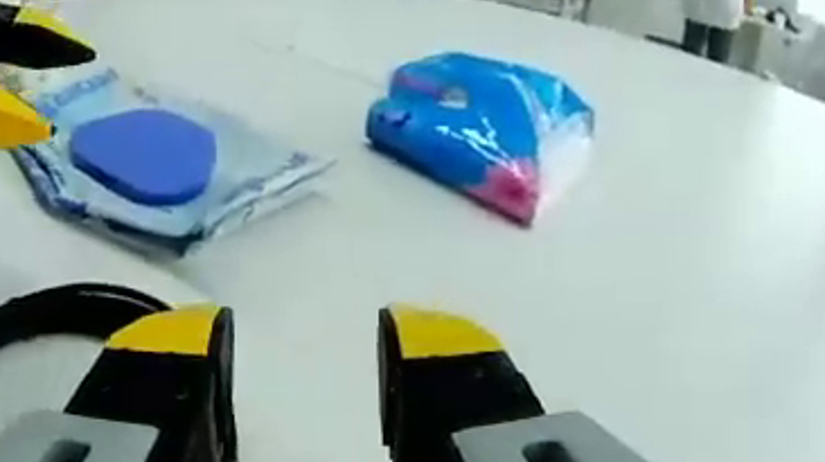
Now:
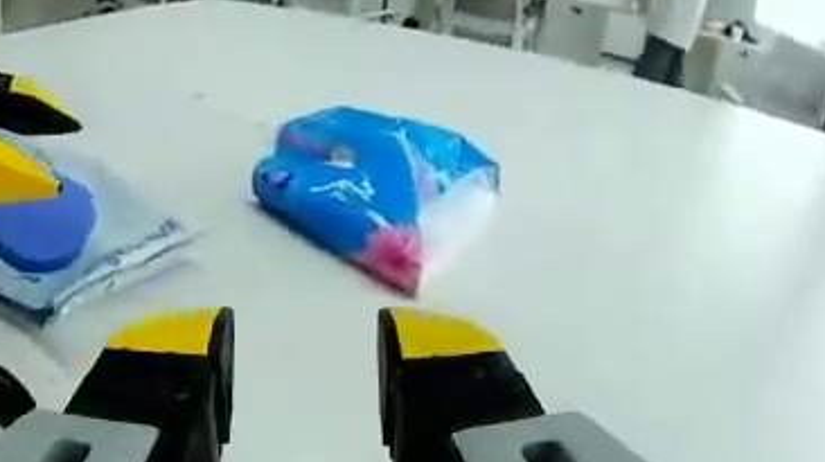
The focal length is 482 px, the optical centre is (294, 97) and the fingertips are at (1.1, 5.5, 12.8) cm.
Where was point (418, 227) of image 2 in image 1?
[535, 160]
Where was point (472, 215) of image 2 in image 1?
[573, 156]
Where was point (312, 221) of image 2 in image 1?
[427, 158]
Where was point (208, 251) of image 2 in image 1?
[335, 183]
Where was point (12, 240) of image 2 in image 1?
[129, 175]
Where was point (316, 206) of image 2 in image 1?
[432, 143]
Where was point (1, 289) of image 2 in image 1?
[130, 221]
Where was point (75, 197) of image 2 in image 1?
[186, 134]
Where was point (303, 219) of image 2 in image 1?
[417, 157]
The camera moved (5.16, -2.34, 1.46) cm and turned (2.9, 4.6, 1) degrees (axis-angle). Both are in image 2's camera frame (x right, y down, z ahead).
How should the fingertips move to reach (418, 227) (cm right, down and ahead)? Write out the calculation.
Match in image 1: (535, 160)
Lens distortion: too large to triangulate
Depth ~ 23.9 cm
Right of the camera ~ 6.4 cm
Down from the camera ~ 6.7 cm
From the fingertips = (right, down, depth) - fingertips = (6.4, 6.7, 23.9) - (1.1, 5.5, 12.8) = (5.3, 1.2, 11.1) cm
Would closing now pinch that exact spot? no
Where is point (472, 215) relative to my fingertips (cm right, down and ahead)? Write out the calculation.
Match in image 1: (573, 156)
Lens distortion: too large to triangulate
Depth ~ 27.1 cm
Right of the camera ~ 10.7 cm
Down from the camera ~ 7.1 cm
From the fingertips = (right, down, depth) - fingertips = (10.7, 7.1, 27.1) - (1.1, 5.5, 12.8) = (9.6, 1.6, 14.3) cm
Would closing now pinch that exact spot? no
